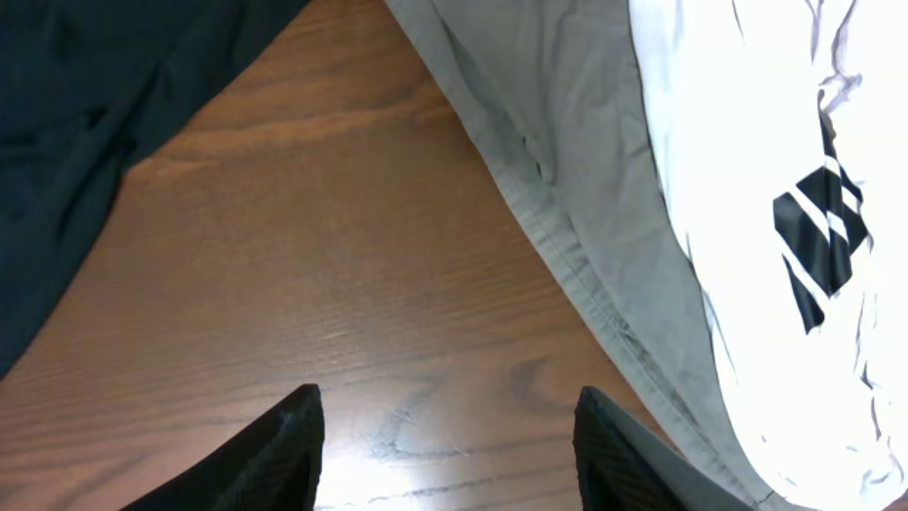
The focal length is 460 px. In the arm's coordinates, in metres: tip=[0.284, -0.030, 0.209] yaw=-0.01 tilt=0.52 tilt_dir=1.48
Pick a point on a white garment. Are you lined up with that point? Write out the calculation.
White garment: at (742, 57)
Going straight down, the gripper lands at: (435, 334)
Offset right in the image ≈ 0.209 m
Offset up in the image ≈ 0.191 m
Image right, in the arm's axes = (cos(yaw), sin(yaw)) = (cos(-0.01), sin(-0.01)) = (1.000, -0.010)
Image up, in the arm's axes = (-sin(yaw), cos(yaw)) = (0.010, 1.000)
Move = offset right × image right + offset up × image up = 0.209 × (1.000, -0.010) + 0.191 × (0.010, 1.000) = (0.211, 0.189) m
Goal = tip + move = (0.284, -0.030) + (0.211, 0.189) = (0.495, 0.159) m
Length of the move = √(0.211² + 0.189²) = 0.283 m
Lined up (within 0.02 m)? 0.283 ≥ 0.02, so no
